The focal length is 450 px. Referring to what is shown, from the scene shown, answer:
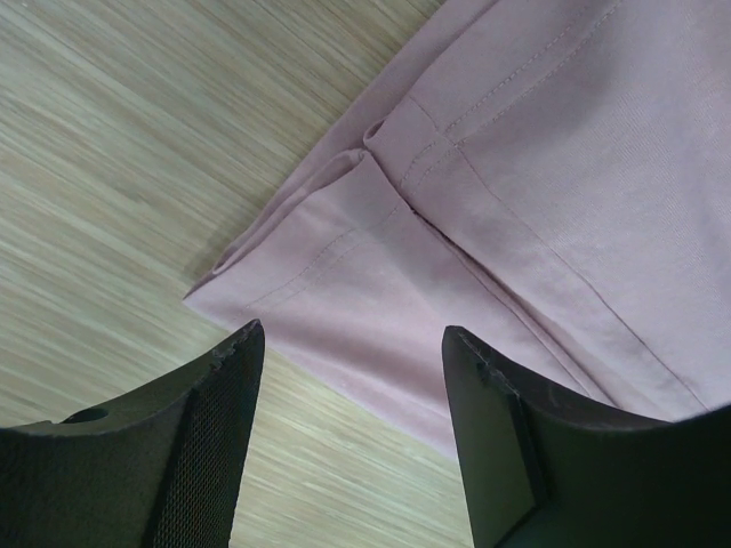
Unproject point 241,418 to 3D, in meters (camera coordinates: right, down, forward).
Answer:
(-0.033, 0.038, 0.119)

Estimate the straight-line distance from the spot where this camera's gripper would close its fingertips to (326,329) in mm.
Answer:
58

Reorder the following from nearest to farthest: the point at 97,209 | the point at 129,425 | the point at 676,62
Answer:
the point at 129,425, the point at 676,62, the point at 97,209

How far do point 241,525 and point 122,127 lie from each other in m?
0.284

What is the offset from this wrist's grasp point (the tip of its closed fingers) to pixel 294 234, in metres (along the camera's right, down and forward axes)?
(-0.025, -0.034, 0.024)

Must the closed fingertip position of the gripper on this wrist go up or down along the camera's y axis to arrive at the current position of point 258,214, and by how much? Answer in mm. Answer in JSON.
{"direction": "up", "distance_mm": 43}

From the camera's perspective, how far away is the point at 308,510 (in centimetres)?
30.3

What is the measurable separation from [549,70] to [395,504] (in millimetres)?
266

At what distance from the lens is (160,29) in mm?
139

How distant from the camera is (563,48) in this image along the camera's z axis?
12.8 cm

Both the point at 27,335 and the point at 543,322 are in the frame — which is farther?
the point at 27,335

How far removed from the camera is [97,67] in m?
0.147

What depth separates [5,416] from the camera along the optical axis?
0.851ft

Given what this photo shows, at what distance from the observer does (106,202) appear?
0.175 m

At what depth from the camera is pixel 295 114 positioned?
152 mm

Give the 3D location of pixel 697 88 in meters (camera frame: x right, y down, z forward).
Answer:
(0.101, -0.057, 0.135)

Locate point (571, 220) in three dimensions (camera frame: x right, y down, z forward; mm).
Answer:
(74, -20, 161)

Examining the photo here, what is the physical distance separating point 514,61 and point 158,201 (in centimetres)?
13.6

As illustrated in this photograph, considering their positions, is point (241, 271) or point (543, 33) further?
point (241, 271)

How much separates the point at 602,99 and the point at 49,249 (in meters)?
0.219

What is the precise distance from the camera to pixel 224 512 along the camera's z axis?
0.339 feet

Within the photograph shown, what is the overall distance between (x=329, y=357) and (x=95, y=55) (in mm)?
149

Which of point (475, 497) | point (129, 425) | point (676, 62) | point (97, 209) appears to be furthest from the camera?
point (97, 209)

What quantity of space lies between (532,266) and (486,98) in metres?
0.069

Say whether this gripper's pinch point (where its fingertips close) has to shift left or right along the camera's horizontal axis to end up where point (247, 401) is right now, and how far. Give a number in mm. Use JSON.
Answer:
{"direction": "left", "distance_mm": 30}

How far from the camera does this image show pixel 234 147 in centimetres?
16.0

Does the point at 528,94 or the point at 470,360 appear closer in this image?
the point at 470,360
